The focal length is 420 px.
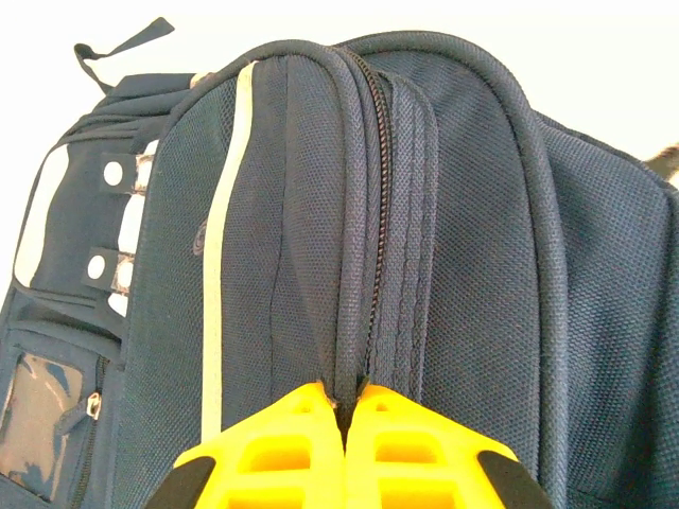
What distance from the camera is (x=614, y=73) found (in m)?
0.426

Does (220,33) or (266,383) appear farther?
(220,33)

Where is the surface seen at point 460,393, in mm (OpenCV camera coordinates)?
(27, 32, 94)

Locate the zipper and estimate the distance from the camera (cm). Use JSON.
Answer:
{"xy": [375, 191], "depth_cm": 9.5}

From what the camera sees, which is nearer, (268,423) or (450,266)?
(268,423)

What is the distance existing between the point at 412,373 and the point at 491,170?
5.2cm

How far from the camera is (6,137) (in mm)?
413

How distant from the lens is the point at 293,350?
4.24 inches

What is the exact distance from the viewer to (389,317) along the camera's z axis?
0.093 meters

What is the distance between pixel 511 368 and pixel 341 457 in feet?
0.152

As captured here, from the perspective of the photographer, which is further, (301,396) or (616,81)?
(616,81)

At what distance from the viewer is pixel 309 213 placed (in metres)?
0.098

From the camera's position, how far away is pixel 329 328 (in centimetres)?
9.1

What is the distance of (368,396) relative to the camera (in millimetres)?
83

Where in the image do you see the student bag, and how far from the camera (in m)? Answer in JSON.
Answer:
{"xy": [467, 233], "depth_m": 0.100}

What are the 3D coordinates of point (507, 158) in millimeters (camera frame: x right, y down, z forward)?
(40, -23, 99)

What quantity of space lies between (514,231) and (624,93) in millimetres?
438

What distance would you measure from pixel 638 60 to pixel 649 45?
0.025m

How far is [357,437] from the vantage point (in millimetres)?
68
